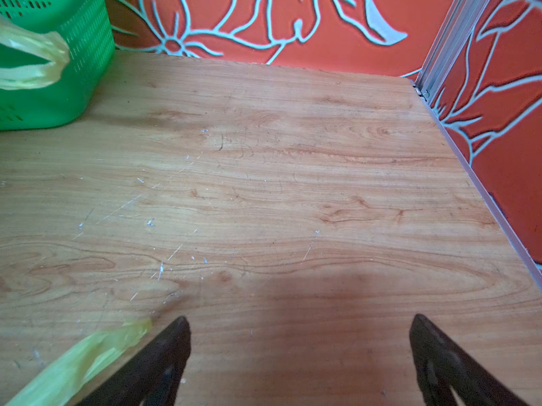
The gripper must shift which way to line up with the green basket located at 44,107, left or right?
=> left
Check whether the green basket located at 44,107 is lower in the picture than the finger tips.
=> no
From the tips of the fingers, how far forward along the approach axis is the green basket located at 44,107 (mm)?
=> 171
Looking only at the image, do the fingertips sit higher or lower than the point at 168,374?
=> higher
